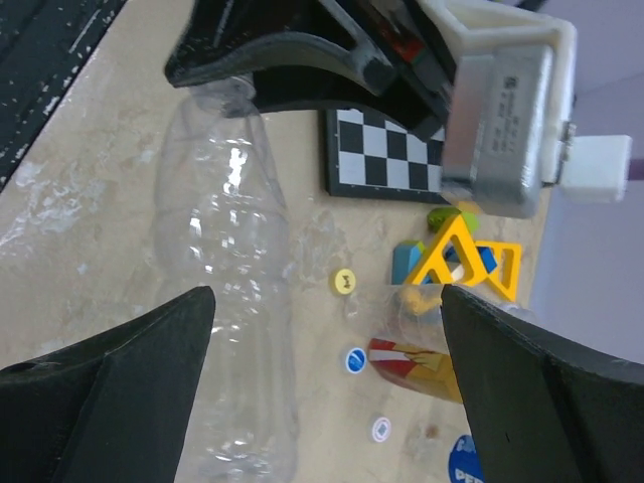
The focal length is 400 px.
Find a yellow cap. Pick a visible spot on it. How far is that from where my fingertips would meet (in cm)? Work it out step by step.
Where the fingertips would meet: at (326, 295), depth ≈ 14.9 cm
Yellow cap: at (343, 279), depth ≈ 44.9 cm
Ahead = object depth - fingertip depth = 44.9 - 14.9 = 30.0 cm
Right of the fingertips ≈ 1.7 cm
Down from the fingertips ≈ 1.8 cm
Straight-line distance = sqrt(ahead^2 + right^2 + down^2) = sqrt(30.0^2 + 1.7^2 + 1.8^2) = 30.1 cm
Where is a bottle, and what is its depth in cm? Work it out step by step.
Pixel: (249, 415)
Opposite edges: (163, 284), (285, 278)
Span in pixels = sqrt((285 - 163)^2 + (284 - 278)^2) = 122 px
True span ≈ 12.0 cm
Depth = focal length * true span / span in pixels = 400 * 12.0 / 122 = 39.3 cm
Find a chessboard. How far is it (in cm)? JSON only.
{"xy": [376, 161], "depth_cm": 47.1}
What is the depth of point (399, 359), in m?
0.433
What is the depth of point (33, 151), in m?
0.301
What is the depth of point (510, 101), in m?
0.103
